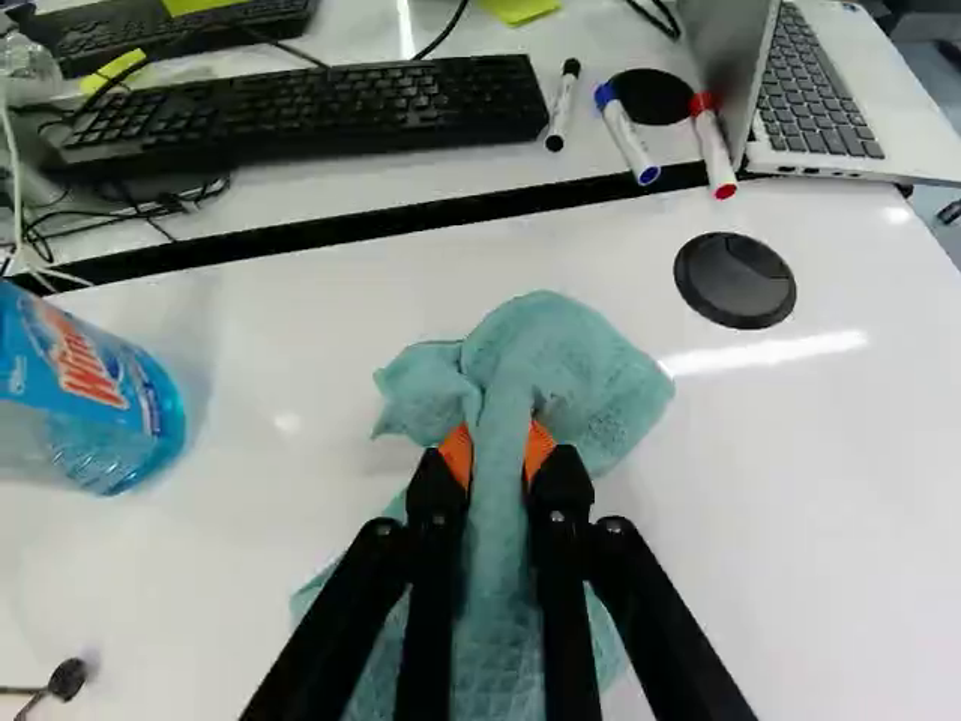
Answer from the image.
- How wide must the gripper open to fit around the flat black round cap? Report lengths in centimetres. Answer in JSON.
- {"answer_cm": 9.1}
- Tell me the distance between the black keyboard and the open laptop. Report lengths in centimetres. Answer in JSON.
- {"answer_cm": 47.1}
